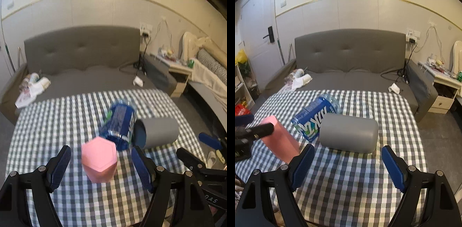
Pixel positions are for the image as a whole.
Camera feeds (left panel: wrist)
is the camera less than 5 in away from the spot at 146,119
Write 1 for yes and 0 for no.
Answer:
0
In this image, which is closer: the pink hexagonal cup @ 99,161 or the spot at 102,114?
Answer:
pink hexagonal cup @ 99,161
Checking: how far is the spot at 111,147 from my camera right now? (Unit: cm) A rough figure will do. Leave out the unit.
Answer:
14
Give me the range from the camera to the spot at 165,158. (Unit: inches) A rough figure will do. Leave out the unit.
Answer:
9
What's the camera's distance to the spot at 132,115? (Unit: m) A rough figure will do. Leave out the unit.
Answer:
0.24
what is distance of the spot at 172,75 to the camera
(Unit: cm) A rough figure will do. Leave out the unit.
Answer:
113
